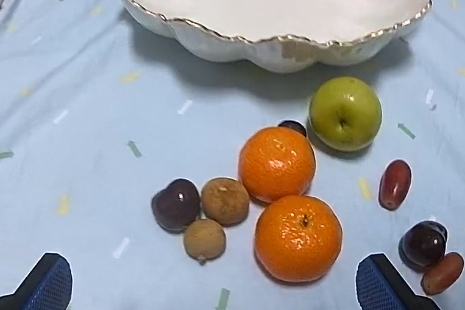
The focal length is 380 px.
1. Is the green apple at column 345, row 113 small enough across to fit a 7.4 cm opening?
yes
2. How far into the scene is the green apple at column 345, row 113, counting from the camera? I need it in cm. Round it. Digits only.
22
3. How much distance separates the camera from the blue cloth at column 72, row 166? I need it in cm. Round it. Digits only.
25
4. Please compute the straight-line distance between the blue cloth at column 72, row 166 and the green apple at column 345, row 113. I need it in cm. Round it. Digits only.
18
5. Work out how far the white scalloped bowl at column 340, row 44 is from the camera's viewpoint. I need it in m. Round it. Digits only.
0.22
